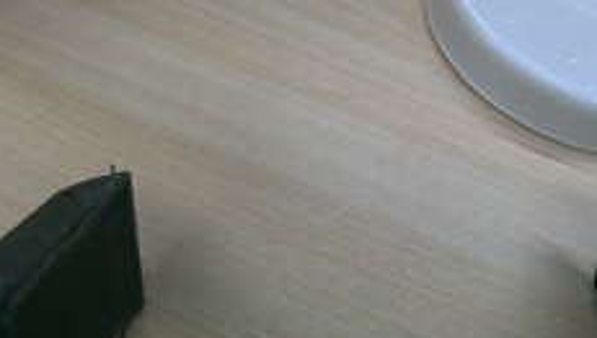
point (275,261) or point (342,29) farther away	point (342,29)
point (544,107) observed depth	109mm
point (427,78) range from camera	123mm
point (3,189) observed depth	114mm
